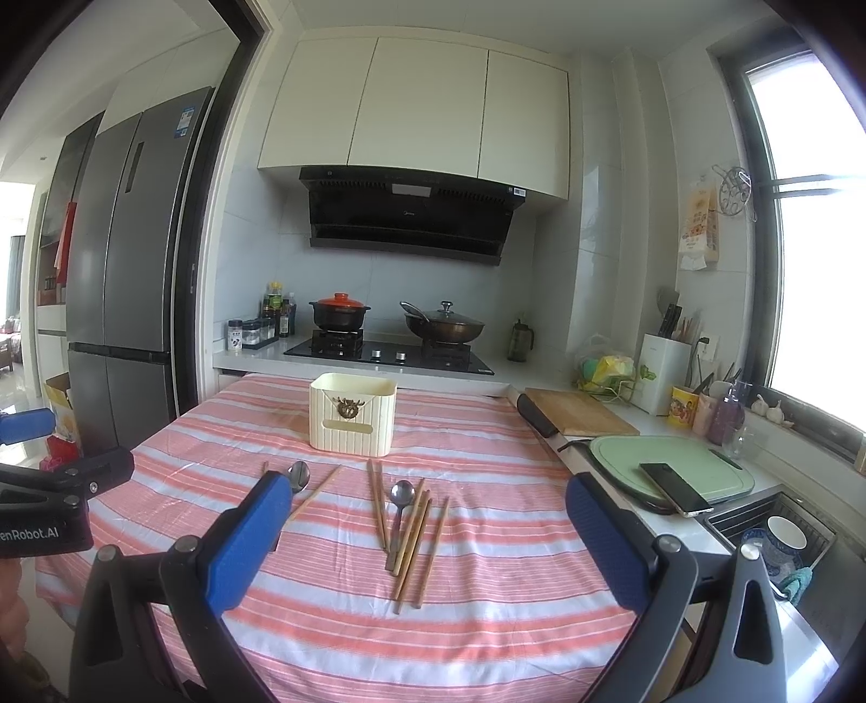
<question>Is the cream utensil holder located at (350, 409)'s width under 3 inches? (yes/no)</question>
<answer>no</answer>
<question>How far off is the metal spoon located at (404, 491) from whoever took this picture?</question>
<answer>19.4 inches</answer>
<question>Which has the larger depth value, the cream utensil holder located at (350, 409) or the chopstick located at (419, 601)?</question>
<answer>the cream utensil holder</answer>
